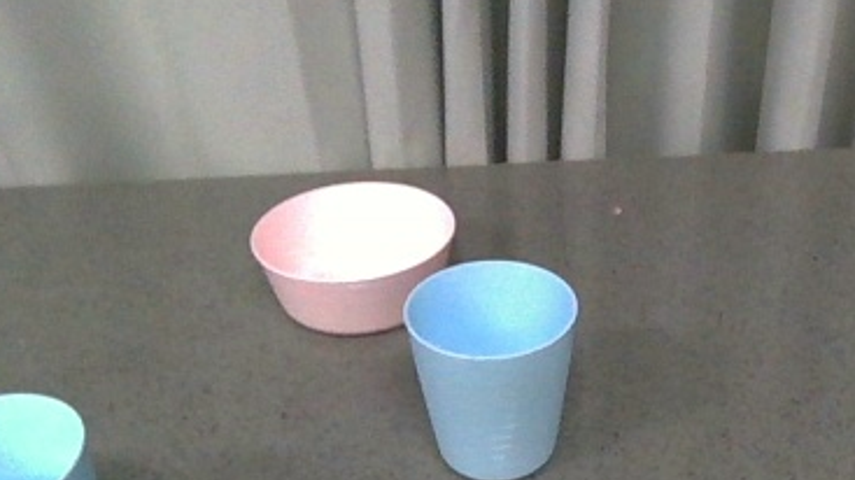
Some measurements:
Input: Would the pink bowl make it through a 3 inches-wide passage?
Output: No.
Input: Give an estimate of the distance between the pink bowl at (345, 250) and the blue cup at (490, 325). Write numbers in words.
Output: Seven inches.
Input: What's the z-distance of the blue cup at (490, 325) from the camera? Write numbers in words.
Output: Eighteen inches.
